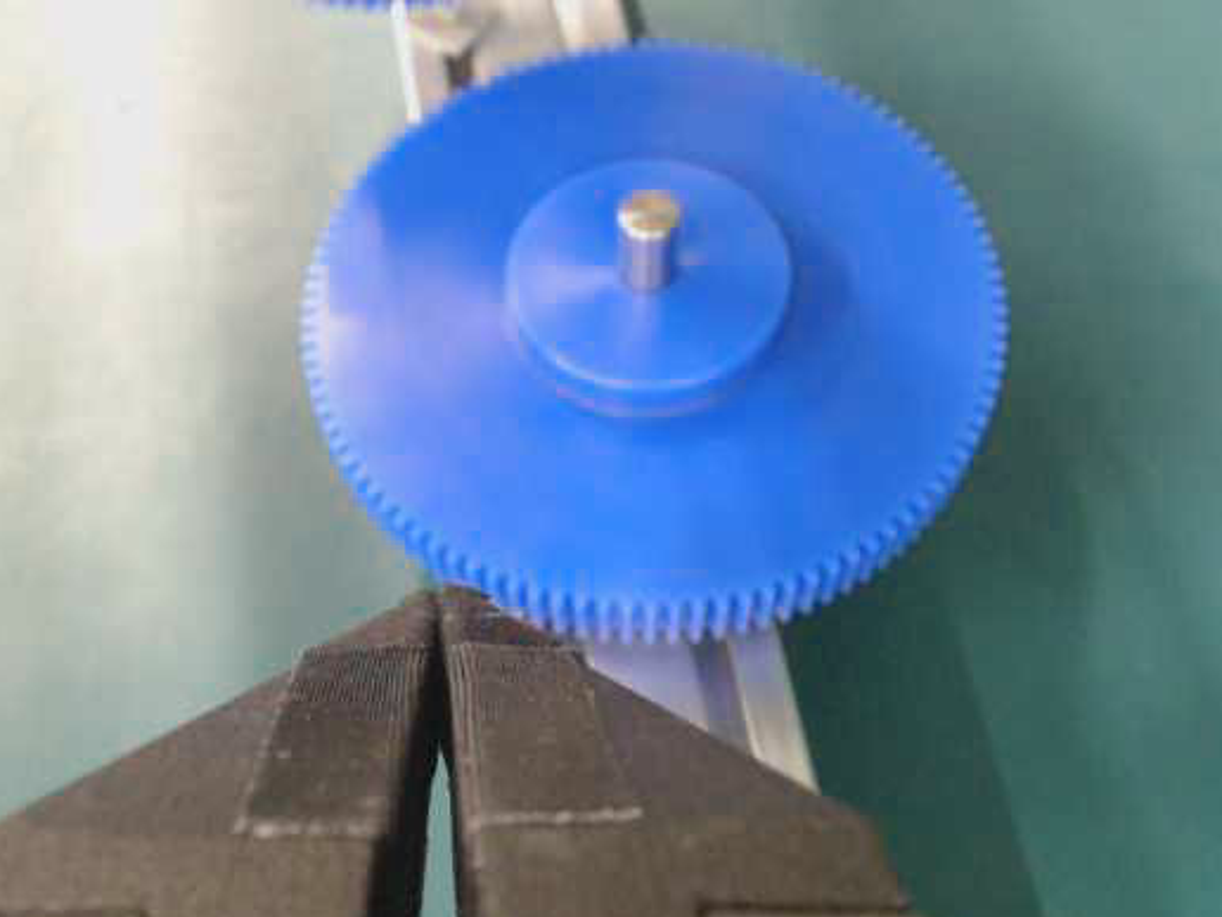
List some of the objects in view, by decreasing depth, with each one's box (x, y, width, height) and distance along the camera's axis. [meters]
1. metal rail: [391, 0, 426, 787]; 0.322 m
2. blue plastic gear: [303, 43, 703, 597]; 0.321 m
3. metal pin: [618, 190, 64, 101]; 0.312 m

